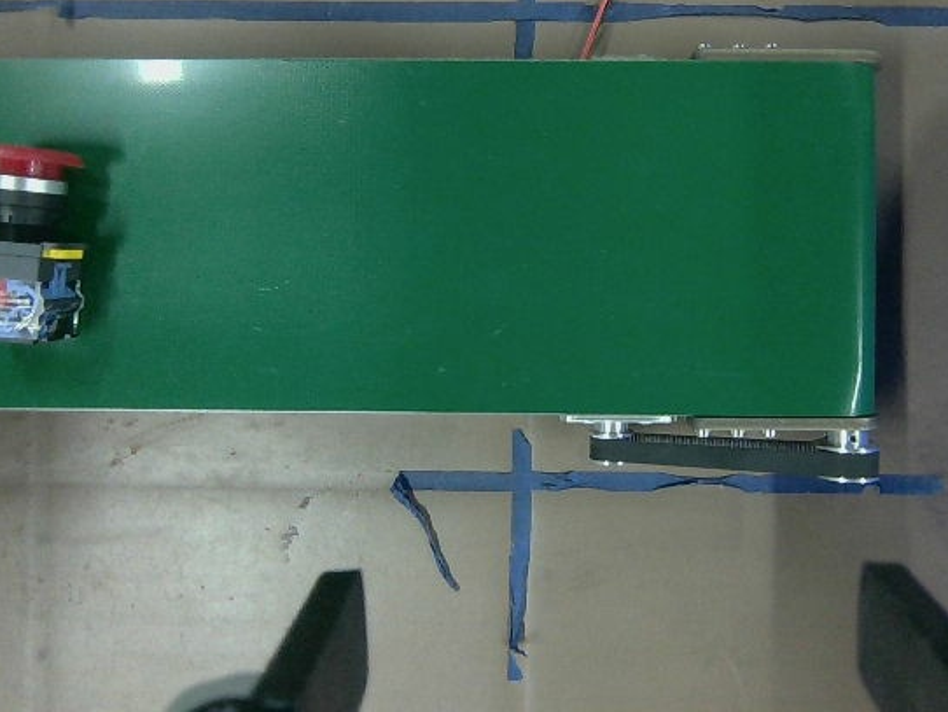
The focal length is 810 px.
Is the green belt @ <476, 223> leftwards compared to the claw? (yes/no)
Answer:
yes
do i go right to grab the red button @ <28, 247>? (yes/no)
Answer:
no
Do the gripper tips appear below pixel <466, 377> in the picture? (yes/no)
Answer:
yes
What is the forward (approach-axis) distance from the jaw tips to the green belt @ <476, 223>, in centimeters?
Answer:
19.4 centimeters
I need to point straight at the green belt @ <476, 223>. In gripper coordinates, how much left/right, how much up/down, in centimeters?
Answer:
left: 4.3 centimeters, up: 6.6 centimeters
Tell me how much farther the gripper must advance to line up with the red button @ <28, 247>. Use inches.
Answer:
6.8 inches
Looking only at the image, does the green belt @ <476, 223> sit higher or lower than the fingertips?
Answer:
higher
